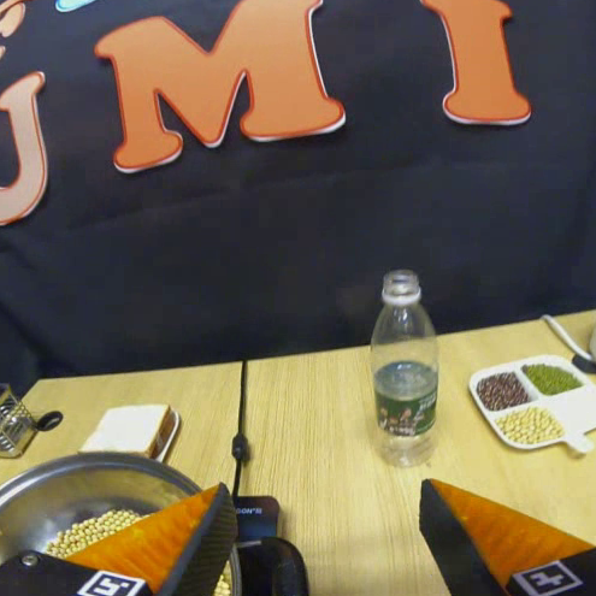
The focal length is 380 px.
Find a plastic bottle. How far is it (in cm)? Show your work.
Location: (405, 352)
Edges: (371, 367), (437, 367)
Apparent size = 437 - 371 = 66 px
Actual size ≈ 5.6 cm
Distance = focal length * actual size / apparent size = 380 * 5.6 / 66 = 32.2 cm
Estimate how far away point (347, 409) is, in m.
0.469
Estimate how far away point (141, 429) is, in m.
0.411
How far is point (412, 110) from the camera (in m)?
0.470
